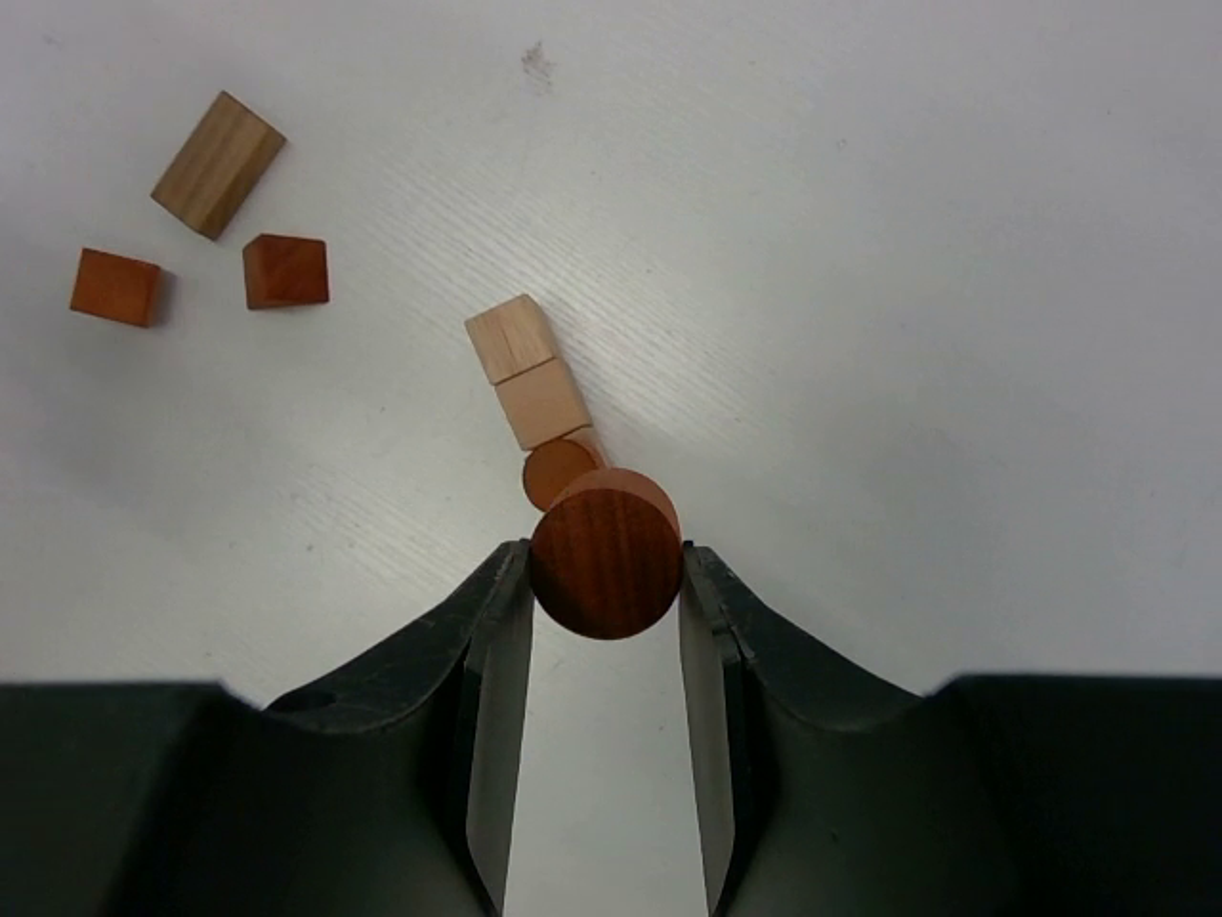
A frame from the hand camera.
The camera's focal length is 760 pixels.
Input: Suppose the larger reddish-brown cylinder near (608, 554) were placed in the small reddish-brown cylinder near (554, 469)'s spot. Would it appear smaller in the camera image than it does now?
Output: Yes
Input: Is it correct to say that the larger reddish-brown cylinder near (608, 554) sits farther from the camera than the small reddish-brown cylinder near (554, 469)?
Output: No
